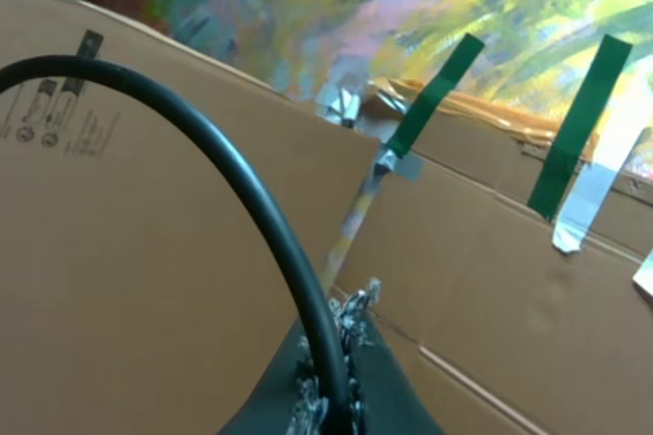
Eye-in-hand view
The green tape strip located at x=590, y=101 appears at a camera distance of thirty-five inches.
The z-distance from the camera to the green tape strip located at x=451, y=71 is forty-one inches.
